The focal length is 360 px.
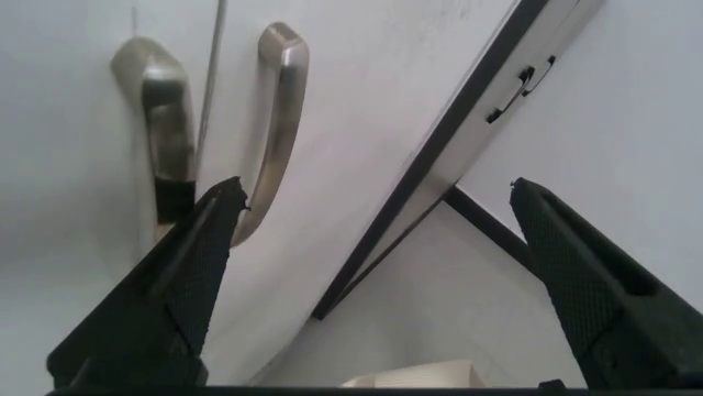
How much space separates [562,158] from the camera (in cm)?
99.5

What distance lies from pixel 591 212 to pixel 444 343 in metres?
0.567

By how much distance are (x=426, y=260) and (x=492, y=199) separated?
1.013ft

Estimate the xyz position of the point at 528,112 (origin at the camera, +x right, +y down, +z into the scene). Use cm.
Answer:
(49.5, -24.5, 99.4)

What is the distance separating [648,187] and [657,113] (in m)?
0.191

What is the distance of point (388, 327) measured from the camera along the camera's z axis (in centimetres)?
87.2

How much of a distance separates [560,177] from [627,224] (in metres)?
0.213

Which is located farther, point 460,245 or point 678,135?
point 460,245

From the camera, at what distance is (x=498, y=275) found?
3.841 feet

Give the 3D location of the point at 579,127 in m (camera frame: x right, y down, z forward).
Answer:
(0.603, -0.195, 0.941)

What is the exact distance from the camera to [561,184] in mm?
1027

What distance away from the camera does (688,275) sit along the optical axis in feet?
3.124

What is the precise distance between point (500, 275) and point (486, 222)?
0.181m

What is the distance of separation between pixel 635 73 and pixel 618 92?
51mm

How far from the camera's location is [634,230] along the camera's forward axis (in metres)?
0.975

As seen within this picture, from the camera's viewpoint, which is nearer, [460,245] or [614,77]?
[614,77]

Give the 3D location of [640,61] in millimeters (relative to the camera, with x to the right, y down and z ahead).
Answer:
(664, -320, 814)

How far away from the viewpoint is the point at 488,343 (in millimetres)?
971

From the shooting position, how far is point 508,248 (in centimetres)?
123.0

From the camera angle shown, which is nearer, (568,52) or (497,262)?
(568,52)

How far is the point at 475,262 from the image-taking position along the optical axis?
45.80 inches
